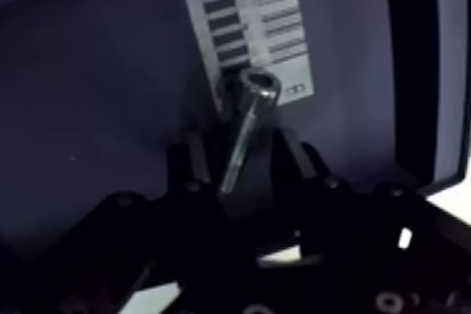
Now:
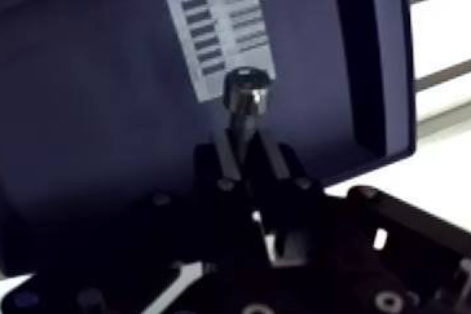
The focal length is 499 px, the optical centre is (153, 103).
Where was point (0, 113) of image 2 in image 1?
out of view
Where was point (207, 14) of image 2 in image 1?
[235, 18]
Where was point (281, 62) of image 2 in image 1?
[320, 75]
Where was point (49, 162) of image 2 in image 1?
[41, 191]
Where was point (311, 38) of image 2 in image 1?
[356, 46]
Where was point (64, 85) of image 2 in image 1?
[57, 104]
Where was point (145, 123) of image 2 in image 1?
[156, 147]
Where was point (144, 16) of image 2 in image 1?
[156, 19]
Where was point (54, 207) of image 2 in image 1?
[49, 239]
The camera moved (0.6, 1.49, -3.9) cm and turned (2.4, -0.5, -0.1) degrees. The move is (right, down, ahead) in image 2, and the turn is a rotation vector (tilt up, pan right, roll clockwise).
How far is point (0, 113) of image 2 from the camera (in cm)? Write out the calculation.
In image 1: out of view, so can't triangulate
Depth by eye ≈ 21.2 cm
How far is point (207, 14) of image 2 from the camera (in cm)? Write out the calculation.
In image 1: (235, 18)
Lens distortion: small
Without the rotation = (235, 18) rotated by (-2.4, 0.5, 0.1) degrees = (239, 39)
Shift in x = 239 − 207 = 32 px
Pixels from centre = 239 − 153 = 86 px
Depth = (focal length × move right − pixels from centre × move ahead) / shift = (499 × 0.6 − 86 × (-3.9)) / 32 = (299.4 − (-335.4)) / 32 = 634.8 / 32 = 19.8 cm
